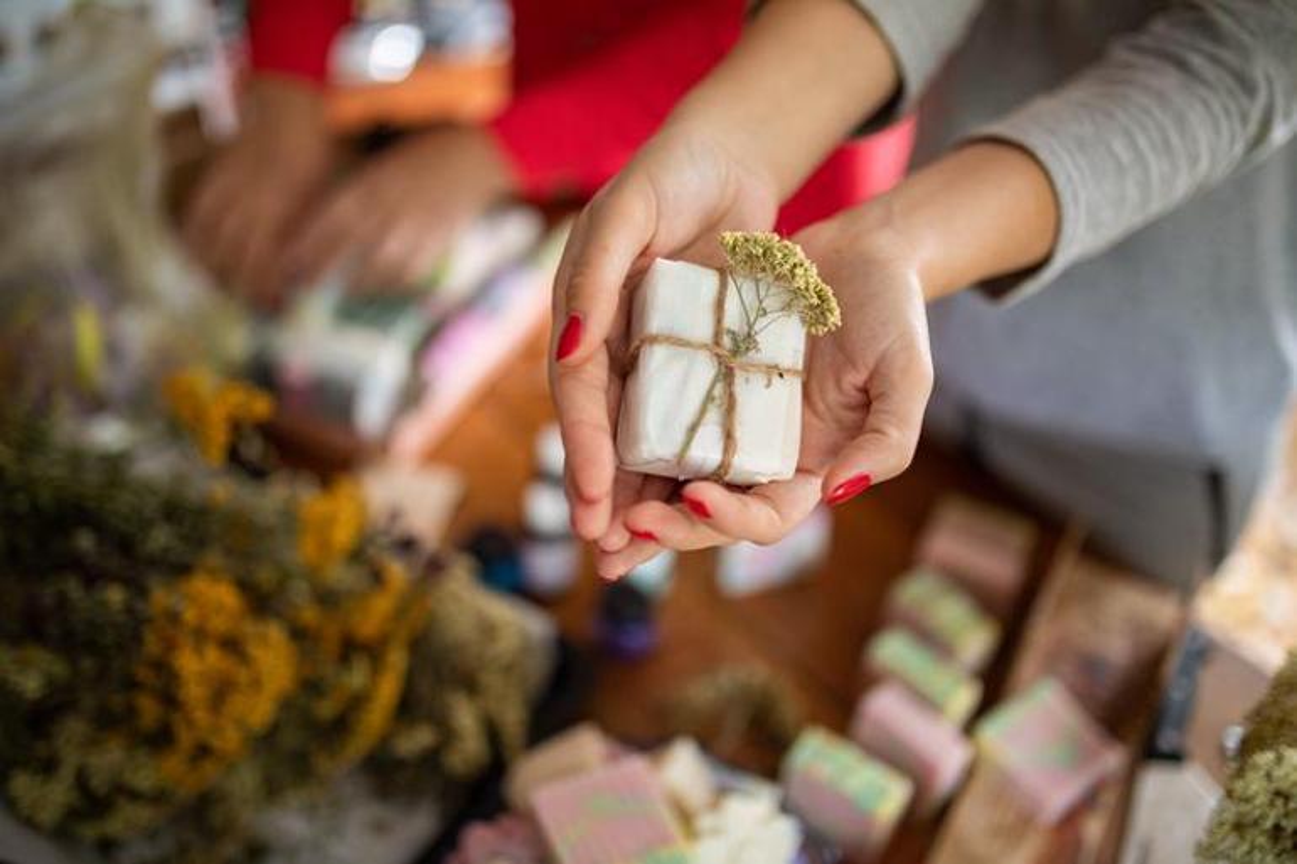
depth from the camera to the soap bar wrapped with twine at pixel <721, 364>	0.49 meters.
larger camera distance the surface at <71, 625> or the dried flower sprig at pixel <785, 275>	The surface at <71, 625>.
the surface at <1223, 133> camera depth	0.53 meters.
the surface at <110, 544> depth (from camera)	0.61 meters.
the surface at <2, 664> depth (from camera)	0.57 meters.
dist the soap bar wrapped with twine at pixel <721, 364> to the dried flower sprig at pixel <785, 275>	0.04 meters.
